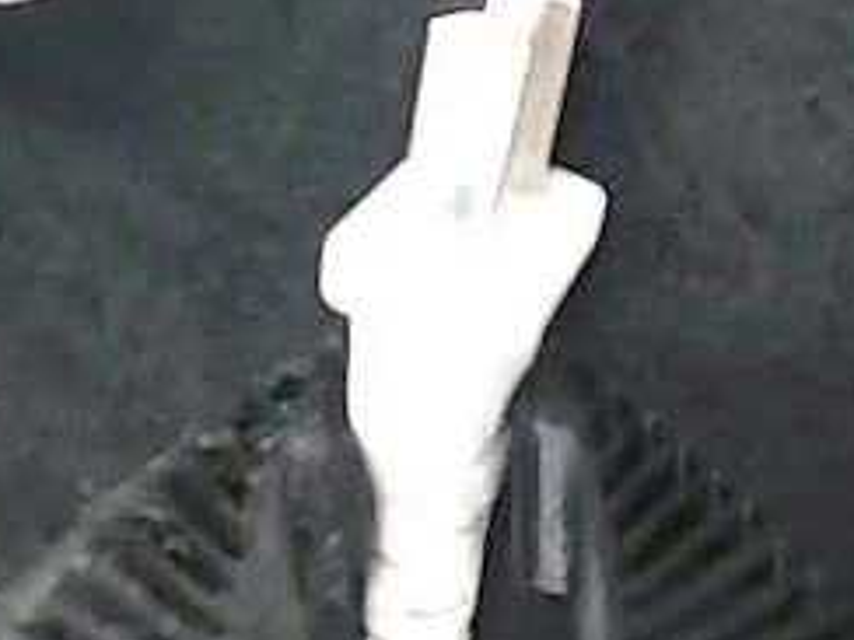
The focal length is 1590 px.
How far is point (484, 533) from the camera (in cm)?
12.2
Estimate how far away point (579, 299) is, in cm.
12.0
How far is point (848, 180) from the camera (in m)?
0.118
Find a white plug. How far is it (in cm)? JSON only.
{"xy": [453, 264], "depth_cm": 11.0}
